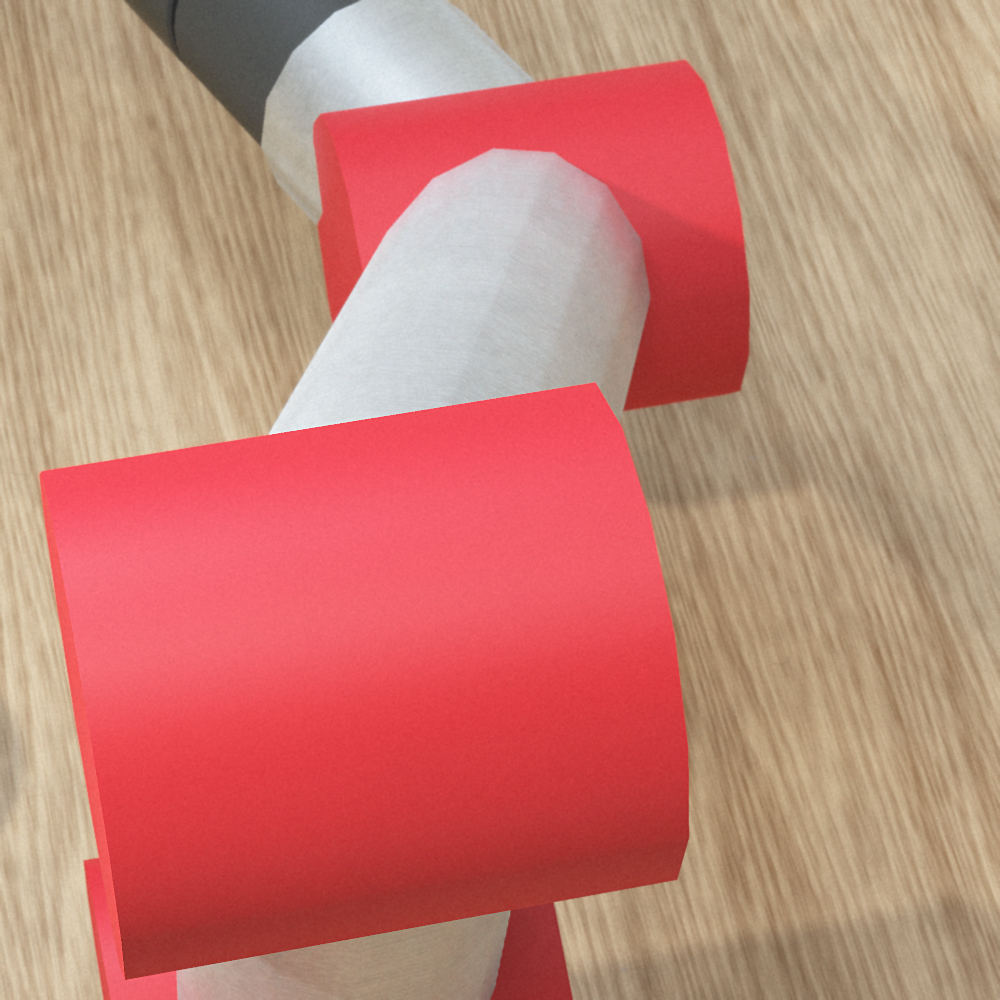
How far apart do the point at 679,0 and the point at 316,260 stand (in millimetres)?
150

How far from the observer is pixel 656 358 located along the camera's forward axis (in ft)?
2.738

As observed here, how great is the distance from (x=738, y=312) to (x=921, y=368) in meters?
0.186

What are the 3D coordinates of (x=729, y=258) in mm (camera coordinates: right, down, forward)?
(51, -54, 826)

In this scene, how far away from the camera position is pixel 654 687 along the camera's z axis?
21.28 inches

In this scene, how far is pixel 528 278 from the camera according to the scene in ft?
2.347

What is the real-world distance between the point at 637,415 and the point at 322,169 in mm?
167

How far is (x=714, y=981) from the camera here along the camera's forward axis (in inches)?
34.65

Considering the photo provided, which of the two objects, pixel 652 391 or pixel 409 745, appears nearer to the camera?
pixel 409 745

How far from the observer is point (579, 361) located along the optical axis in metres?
0.693

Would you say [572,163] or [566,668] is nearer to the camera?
[566,668]

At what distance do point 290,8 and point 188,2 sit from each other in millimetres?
35

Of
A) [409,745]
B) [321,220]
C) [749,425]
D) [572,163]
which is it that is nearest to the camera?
[409,745]

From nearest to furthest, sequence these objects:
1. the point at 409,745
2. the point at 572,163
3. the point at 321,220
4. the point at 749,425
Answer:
the point at 409,745 < the point at 572,163 < the point at 321,220 < the point at 749,425

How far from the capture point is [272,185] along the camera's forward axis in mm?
1049

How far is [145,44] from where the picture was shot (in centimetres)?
108.6

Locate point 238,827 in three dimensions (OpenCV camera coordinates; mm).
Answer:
(-38, 47, 534)

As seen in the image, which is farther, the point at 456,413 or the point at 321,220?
the point at 321,220

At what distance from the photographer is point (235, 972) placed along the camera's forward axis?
630 mm

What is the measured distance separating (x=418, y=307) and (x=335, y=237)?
178 millimetres

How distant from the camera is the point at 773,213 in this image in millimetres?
1044

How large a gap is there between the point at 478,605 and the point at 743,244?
0.995 feet

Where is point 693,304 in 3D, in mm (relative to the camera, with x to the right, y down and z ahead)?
(43, -44, 827)
